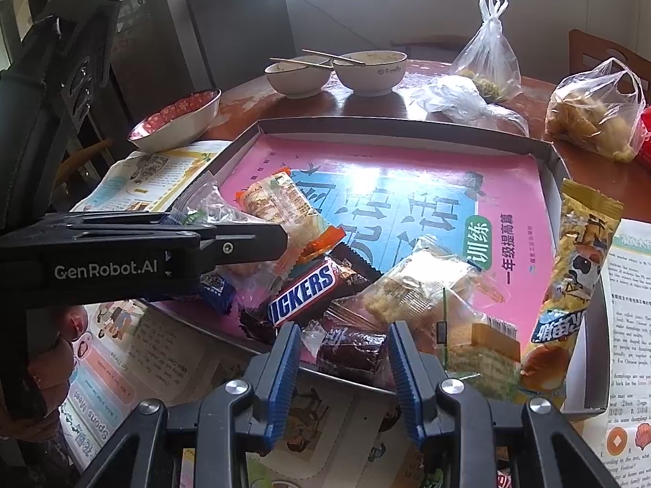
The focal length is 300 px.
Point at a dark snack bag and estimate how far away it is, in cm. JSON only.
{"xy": [339, 273], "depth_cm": 16.3}
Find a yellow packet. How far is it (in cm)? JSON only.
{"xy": [588, 214], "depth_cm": 10.6}
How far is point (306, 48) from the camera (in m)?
1.114
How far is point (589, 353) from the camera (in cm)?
11.0
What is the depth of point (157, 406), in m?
0.062
